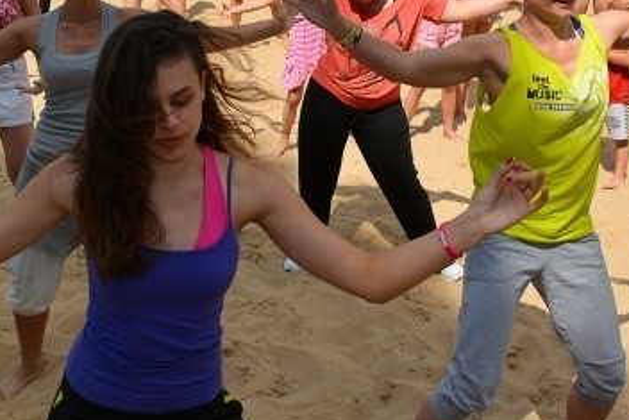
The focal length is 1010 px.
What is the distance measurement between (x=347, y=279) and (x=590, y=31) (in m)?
1.54

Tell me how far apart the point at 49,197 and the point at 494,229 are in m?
1.20

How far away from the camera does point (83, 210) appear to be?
8.60 feet

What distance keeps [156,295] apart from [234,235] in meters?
0.27

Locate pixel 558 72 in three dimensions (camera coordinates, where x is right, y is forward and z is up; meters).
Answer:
(0.85, 3.59, 0.49)

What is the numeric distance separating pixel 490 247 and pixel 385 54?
0.80 metres

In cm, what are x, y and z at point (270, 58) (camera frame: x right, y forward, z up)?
(-49, 1127, 171)

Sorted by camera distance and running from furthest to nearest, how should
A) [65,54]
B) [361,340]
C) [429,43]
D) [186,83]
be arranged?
[429,43] > [361,340] > [65,54] > [186,83]

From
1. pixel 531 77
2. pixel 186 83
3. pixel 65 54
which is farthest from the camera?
pixel 65 54

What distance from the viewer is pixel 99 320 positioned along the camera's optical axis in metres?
2.71

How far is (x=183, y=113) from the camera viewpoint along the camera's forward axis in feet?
8.38

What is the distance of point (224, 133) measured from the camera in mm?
2827

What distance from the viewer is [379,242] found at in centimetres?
683

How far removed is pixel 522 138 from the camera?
3.64 metres

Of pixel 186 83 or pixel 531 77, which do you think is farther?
pixel 531 77

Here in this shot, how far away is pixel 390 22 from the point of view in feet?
18.2

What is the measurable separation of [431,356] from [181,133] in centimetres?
311

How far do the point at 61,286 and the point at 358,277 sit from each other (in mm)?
3542

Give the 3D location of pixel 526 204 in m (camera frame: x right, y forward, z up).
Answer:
(0.56, 2.75, 0.02)

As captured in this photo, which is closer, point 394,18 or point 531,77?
point 531,77

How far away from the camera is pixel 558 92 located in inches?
141

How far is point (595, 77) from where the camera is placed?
3.63m

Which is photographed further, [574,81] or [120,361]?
[574,81]
